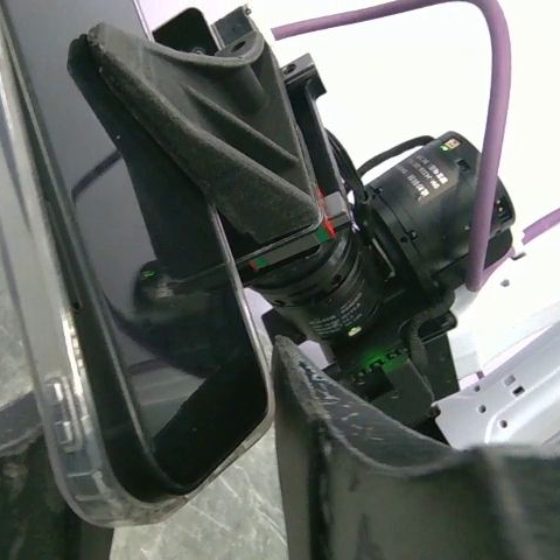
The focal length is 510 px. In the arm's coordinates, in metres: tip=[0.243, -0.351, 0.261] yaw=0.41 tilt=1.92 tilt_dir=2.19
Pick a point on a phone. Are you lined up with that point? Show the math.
Phone: at (154, 393)
Spot straight below the gripper: (203, 342)
Offset right in the image ≈ -0.018 m
Offset up in the image ≈ -0.054 m
Image right, in the arm's axes = (cos(yaw), sin(yaw)) = (cos(0.41), sin(0.41)) = (0.917, 0.399)
Image up, in the arm's axes = (-sin(yaw), cos(yaw)) = (-0.399, 0.917)
Move = offset right × image right + offset up × image up = -0.018 × (0.917, 0.399) + (-0.054) × (-0.399, 0.917) = (0.005, -0.057) m
New position = tip + move = (0.243, -0.351) + (0.005, -0.057) = (0.248, -0.408) m
Distance to move = √(0.005² + (-0.057)²) = 0.057 m
Lined up (within 0.02 m)? 0.057 ≥ 0.02, so no
